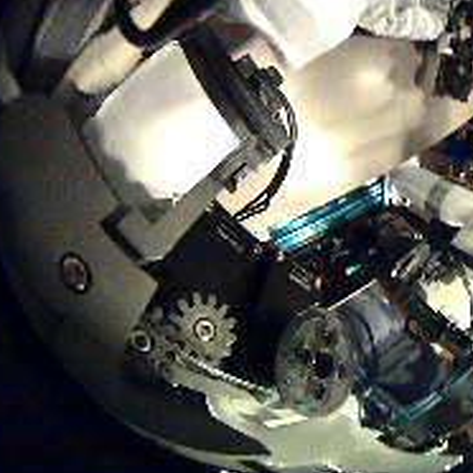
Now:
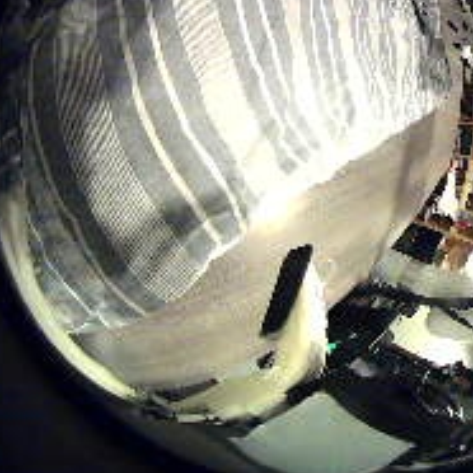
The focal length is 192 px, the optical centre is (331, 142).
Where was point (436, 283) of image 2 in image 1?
[466, 204]
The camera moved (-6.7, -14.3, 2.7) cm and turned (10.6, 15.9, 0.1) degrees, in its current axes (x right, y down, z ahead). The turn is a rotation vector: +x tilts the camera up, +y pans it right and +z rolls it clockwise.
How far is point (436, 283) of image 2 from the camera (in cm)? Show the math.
In image 1: (466, 204)
Lens distortion: too large to triangulate
Depth by eye ~ 36.8 cm
